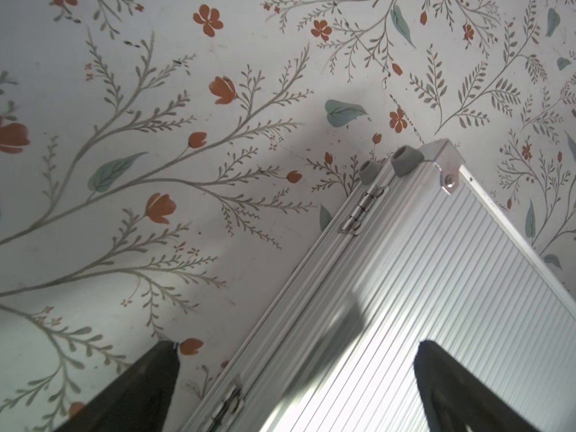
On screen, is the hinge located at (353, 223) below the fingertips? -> no
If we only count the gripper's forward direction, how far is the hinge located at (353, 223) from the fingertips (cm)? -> 6 cm
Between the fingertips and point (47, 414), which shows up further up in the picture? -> the fingertips
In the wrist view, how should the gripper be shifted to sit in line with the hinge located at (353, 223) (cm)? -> 3 cm to the right, 2 cm up
